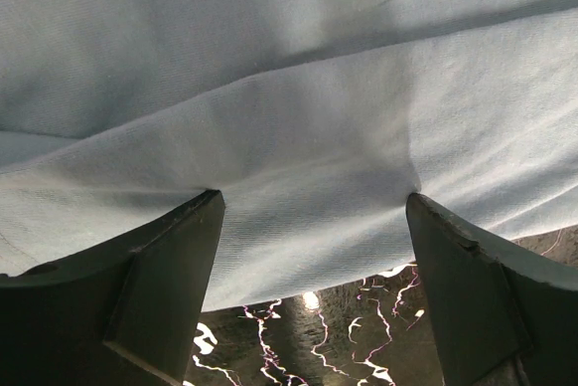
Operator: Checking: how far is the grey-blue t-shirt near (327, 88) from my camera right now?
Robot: 12.6 cm
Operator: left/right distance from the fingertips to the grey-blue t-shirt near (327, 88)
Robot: right by 0.5 cm
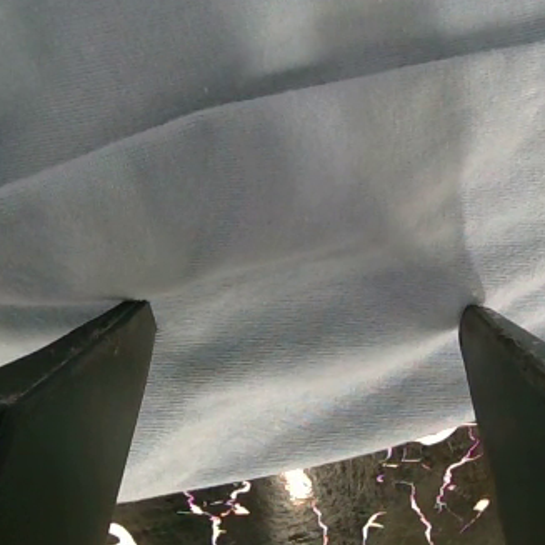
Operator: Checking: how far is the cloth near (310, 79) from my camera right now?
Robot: 12.3 cm
